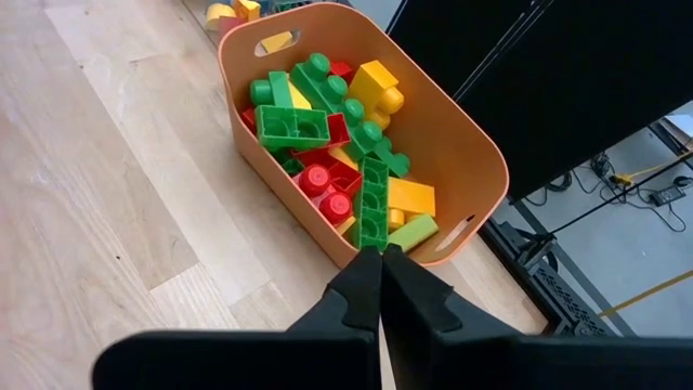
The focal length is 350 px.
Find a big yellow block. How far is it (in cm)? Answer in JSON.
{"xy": [374, 90], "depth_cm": 38.3}
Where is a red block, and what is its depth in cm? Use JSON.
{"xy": [340, 139], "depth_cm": 37.3}
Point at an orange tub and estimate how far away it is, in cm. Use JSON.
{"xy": [458, 164], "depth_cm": 38.6}
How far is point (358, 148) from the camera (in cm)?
38.1
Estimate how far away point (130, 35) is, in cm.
41.6
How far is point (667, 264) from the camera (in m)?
1.90
